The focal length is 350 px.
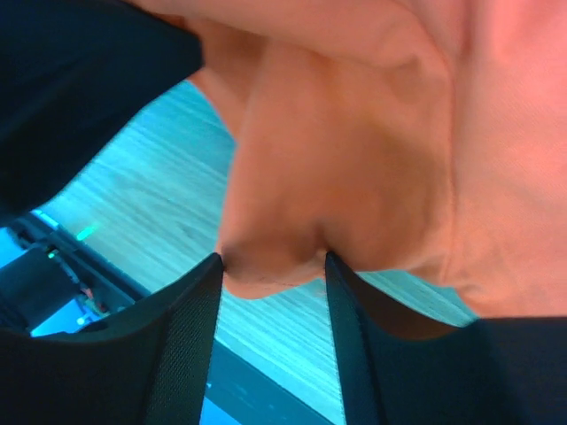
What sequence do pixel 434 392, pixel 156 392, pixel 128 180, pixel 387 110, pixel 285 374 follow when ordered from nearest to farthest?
pixel 434 392 → pixel 156 392 → pixel 387 110 → pixel 128 180 → pixel 285 374

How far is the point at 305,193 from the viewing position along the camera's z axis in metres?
0.131

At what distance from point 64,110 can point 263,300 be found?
154 mm

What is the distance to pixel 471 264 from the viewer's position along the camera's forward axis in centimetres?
12.0

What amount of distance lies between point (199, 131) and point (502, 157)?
0.407 ft

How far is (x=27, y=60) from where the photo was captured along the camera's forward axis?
8.2 centimetres

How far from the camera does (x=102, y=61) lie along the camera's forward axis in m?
0.096

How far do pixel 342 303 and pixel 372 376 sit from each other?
3.7cm

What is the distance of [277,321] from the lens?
0.222m

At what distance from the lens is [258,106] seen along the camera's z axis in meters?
0.123

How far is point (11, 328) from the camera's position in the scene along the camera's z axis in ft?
0.963

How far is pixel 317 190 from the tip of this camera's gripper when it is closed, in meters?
0.039

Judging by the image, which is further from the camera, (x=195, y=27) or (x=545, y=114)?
(x=195, y=27)

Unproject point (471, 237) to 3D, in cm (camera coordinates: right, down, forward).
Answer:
(6.2, 0.8, 11.5)

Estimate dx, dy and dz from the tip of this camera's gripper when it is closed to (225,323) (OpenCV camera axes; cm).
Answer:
(-3.9, 6.2, 11.1)

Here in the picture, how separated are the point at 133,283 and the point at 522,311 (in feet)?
0.941

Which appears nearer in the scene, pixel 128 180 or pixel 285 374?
pixel 128 180

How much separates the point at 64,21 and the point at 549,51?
11.7 centimetres

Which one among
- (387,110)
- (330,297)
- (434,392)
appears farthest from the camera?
(330,297)

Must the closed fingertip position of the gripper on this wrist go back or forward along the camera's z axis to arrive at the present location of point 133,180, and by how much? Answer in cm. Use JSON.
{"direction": "forward", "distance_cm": 6.5}

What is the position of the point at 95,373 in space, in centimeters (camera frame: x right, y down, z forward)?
(-2.8, 2.4, 5.1)

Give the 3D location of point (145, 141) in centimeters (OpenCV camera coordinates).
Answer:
(-7.6, -4.0, 18.8)

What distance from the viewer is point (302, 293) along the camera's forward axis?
19.2 centimetres

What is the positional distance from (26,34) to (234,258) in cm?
9.7

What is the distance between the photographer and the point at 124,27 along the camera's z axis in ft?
0.308

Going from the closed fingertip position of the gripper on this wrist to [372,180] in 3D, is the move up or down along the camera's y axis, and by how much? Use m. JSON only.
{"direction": "up", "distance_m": 0.032}

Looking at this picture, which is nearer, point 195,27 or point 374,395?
point 374,395
